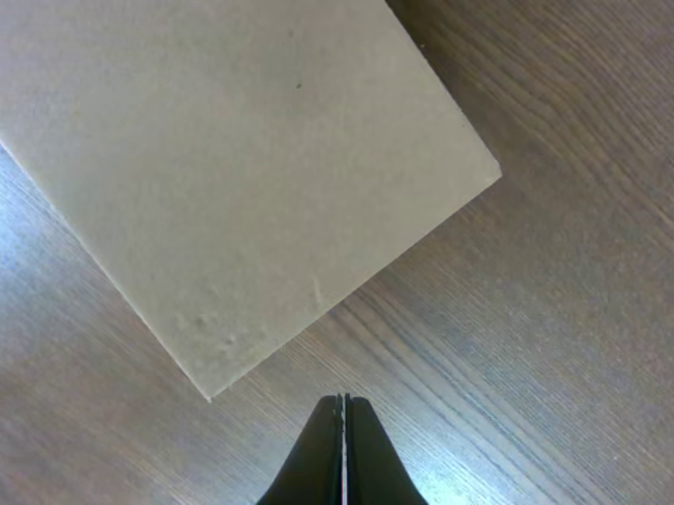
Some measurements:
the surface at (396, 267)–the surface at (576, 264) distance (cm):
11
depth at the surface at (24, 162) (cm):
15
distance from the surface at (478, 326) to the surface at (42, 97) (cm):
24
estimated 3D distance, the surface at (24, 162) to the surface at (462, 442) (cm):
28
